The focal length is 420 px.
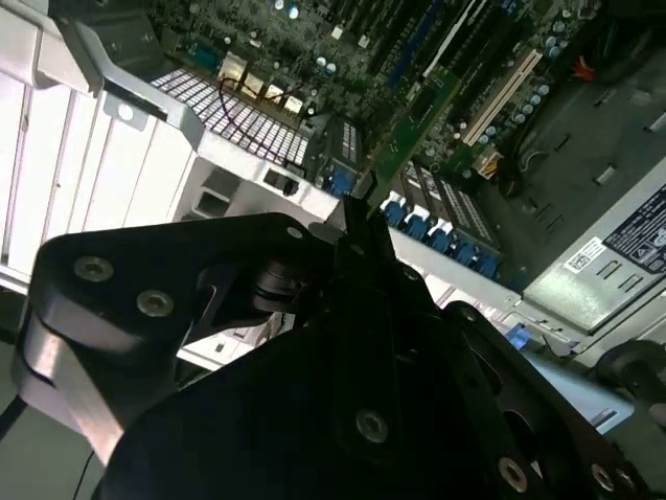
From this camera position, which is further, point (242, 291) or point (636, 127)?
point (636, 127)

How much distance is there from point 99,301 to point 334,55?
31.9 centimetres

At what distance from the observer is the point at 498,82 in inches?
13.35

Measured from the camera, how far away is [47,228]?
467 millimetres

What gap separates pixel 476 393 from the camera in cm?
7.9

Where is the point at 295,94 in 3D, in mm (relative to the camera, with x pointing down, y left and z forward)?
(-132, 32, 350)

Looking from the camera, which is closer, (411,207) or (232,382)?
(232,382)

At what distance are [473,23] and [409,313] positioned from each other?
0.979ft

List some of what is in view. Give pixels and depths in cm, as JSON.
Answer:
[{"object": "ram", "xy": [414, 123], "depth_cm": 15.1}]

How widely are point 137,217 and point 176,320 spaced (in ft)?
1.400

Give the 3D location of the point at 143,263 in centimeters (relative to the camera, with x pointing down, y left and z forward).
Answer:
(0.3, 3.6, 7.9)

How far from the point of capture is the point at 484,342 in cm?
11.1

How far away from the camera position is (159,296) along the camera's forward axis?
0.242ft

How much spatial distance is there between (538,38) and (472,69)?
2.11 inches

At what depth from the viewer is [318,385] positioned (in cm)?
7.4

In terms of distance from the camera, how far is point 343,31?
319 millimetres

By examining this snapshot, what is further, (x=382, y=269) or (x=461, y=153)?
(x=461, y=153)

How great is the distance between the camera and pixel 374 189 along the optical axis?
0.509 feet
